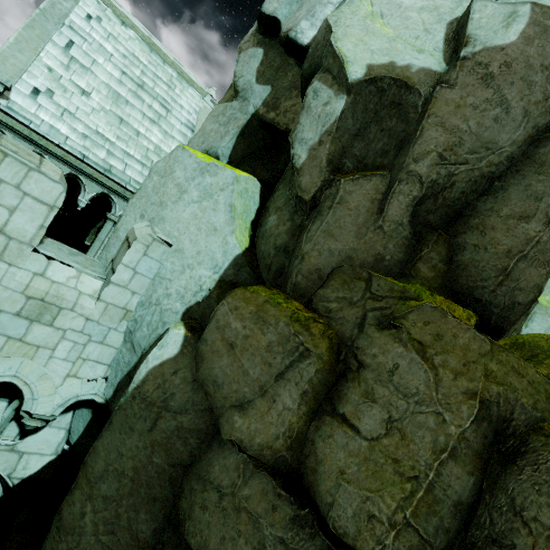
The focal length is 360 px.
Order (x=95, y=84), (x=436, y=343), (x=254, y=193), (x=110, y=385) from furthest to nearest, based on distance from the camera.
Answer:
1. (x=95, y=84)
2. (x=254, y=193)
3. (x=110, y=385)
4. (x=436, y=343)

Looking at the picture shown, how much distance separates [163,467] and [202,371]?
4.83 feet

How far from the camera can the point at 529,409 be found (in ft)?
11.3

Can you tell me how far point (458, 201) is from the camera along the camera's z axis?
5.68 m

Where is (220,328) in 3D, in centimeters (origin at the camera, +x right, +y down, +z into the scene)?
(-77, 77, 517)

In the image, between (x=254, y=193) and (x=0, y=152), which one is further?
(x=254, y=193)

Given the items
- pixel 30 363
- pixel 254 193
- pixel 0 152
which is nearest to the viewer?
pixel 0 152

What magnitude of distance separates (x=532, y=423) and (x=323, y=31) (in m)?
7.00

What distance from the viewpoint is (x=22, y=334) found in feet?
17.4

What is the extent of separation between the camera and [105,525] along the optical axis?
535 cm

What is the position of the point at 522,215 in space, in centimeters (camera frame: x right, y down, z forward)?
(367, -88, 520)

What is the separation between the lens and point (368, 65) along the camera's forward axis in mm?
6017

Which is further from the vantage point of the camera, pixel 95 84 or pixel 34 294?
pixel 95 84

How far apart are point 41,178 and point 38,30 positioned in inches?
386

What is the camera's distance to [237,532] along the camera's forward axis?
400 cm

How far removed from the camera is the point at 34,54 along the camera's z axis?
1091 centimetres

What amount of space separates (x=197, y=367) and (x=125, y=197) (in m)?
8.02

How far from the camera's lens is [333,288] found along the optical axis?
17.9 ft

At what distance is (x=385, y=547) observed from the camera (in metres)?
3.04

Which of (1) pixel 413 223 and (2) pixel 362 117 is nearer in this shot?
(1) pixel 413 223

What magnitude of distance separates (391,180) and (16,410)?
288 inches

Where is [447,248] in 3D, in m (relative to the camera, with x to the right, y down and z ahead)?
(2.74, -0.41, 5.58)

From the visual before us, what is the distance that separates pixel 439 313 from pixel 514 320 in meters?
1.79
